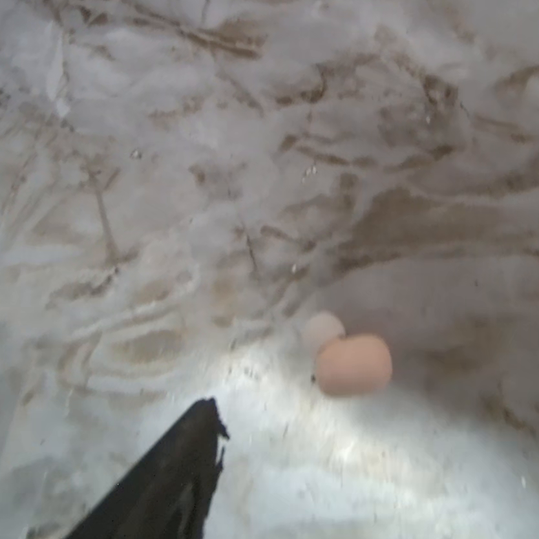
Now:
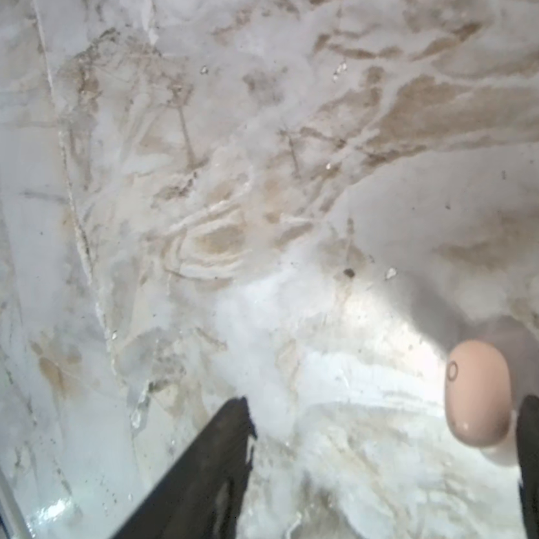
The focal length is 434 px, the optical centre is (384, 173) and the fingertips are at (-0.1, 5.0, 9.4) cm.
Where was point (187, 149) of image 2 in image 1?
[106, 241]
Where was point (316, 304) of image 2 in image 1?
[275, 414]
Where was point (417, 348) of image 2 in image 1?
[391, 454]
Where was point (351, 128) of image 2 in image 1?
[321, 231]
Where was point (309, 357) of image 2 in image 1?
[265, 474]
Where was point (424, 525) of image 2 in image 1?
out of view
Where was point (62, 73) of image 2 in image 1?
out of view
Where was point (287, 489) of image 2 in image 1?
out of view
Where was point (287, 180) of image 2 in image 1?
[243, 281]
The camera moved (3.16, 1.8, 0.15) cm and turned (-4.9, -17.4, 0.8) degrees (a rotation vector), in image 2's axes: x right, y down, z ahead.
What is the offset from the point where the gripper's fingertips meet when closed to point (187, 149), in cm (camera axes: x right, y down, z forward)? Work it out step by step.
In image 1: (106, 241)
Lens distortion: small
With the camera's turn undone = (106, 241) rotated by (4.9, 17.4, -0.8) degrees = (268, 199)
Parallax in x = 268 − 187 = 81 px
Pixels from centre = 268 − 384 = -116 px
Depth = (focal length × move right − pixels from centre × move ahead) / parallax = (434 × 3.16 − (-116) × 0.15) / 81 = (1371.44 − (-17.4)) / 81 = 1388.84 / 81 = 17.1 cm
Right of the camera = (x − centre x) × depth / focal length = (187 − 384) × 17.1 / 434 = -7.8 cm
Down from the camera = (y − centre y) × depth / focal length = (149 − 173) × 17.1 / 434 = -0.9 cm
From the fingertips = (right, down, depth) − fingertips = (-7.8, -0.9, 17.1) − (-0.1, 5.0, 9.4) = (-7.7, -5.9, 7.7) cm
Between the fingers? no
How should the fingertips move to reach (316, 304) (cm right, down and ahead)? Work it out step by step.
In image 1: (275, 414)
Lens distortion: small
With the camera's turn undone = (275, 414) rotated by (4.9, 17.4, -0.8) degrees = (414, 362)
Parallax in x = 414 − 316 = 98 px
Pixels from centre = 414 − 384 = 30 px
Depth = (focal length × move right − pixels from centre × move ahead) / parallax = (434 × 3.16 − 30 × 0.15) / 98 = (1371.44 − 4.5) / 98 = 1366.94 / 98 = 13.9 cm
Right of the camera ≈ -2.2 cm
Down from the camera ≈ 3.9 cm
From the fingertips = (right, down, depth) − fingertips = (-2.2, 3.9, 13.9) − (-0.1, 5.0, 9.4) = (-2.1, -1.1, 4.5) cm
Between the fingers? no
